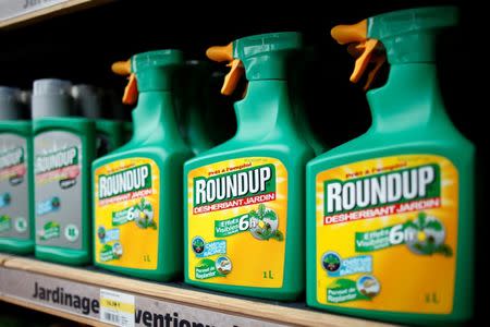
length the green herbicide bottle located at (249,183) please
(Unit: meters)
Approx. 0.246 meters
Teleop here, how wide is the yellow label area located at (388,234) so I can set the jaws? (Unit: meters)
Approx. 0.118 meters
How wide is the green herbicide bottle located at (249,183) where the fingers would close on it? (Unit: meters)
Approx. 0.112 meters
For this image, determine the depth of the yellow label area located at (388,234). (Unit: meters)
Approx. 0.623 meters
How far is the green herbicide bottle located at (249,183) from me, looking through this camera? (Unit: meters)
Approx. 0.704 meters
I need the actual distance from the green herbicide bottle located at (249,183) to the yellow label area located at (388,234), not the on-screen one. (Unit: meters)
Approx. 0.146 meters
